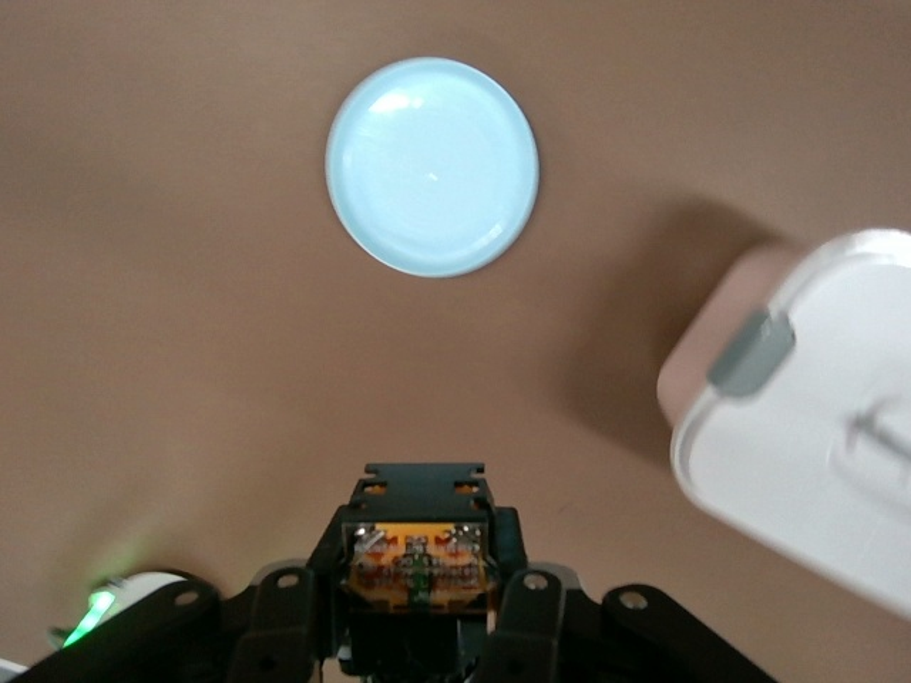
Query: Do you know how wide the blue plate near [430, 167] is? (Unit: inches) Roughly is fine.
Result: Somewhere near 8 inches.
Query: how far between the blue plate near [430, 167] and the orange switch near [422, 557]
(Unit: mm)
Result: They're about 434 millimetres apart.
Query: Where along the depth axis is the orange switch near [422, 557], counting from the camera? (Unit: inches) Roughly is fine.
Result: Approximately 5 inches.
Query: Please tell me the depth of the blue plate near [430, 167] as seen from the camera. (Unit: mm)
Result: Depth: 504 millimetres.
